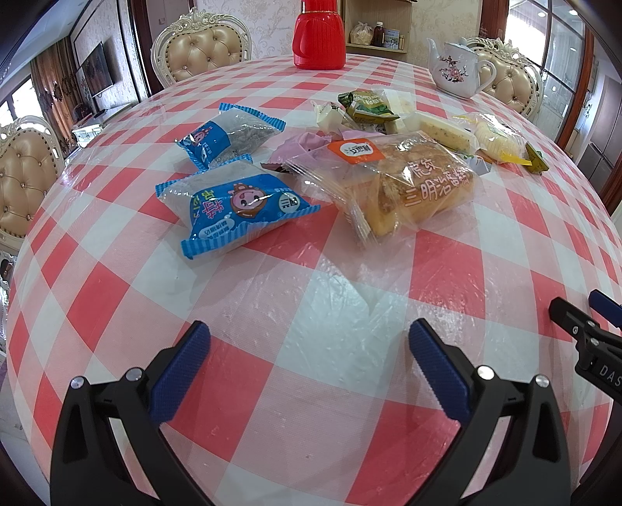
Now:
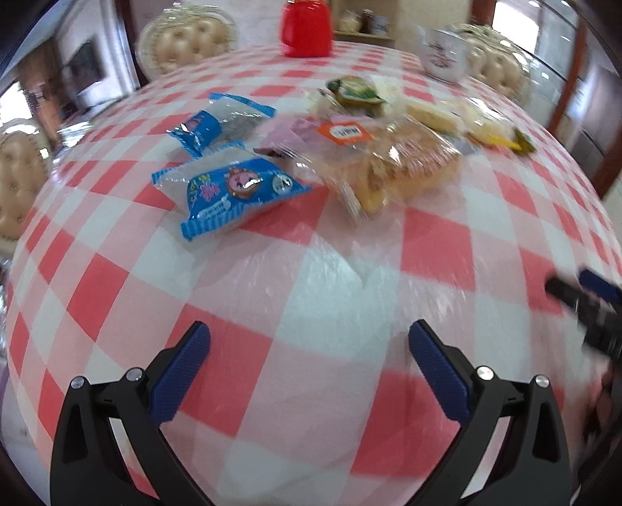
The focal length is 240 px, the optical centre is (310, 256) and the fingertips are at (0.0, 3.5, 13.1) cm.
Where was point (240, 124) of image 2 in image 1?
[249, 137]
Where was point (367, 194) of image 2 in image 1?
[377, 215]
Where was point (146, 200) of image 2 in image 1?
[150, 211]
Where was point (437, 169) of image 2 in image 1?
[450, 190]
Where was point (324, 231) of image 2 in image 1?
[331, 253]
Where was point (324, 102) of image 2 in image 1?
[336, 117]
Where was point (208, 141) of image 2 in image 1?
[215, 153]
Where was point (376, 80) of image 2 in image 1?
[389, 94]
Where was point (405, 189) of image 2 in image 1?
[417, 211]
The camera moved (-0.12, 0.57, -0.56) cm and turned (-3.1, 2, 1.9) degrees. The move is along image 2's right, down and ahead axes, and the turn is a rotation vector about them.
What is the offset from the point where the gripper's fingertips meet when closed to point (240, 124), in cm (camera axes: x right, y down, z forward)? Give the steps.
Match in image 1: (249, 137)
Lens distortion: too large to triangulate
Depth by eye ≈ 18.8 cm
Right of the camera ≈ -6.3 cm
Down from the camera ≈ -11.9 cm
Offset = (right, down, depth) - fingertips = (-6.3, -11.9, 18.8) - (0.0, 3.5, 13.1) = (-6.3, -15.4, 5.7) cm
Is that point where the fingertips would close? no
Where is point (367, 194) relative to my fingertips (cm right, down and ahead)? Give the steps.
Match in image 1: (377, 215)
Lens distortion: small
Without the rotation = (377, 215) rotated by (3.1, -2, -1.9) degrees = (367, 200)
Disparity in y = 200 - 194 = 6 px, too small to triangulate
Depth by eye ≈ 13.6 cm
Right of the camera ≈ 3.4 cm
Down from the camera ≈ -3.7 cm
Offset = (right, down, depth) - fingertips = (3.4, -3.7, 13.6) - (0.0, 3.5, 13.1) = (3.4, -7.2, 0.5) cm
Is that point where the fingertips would close? no
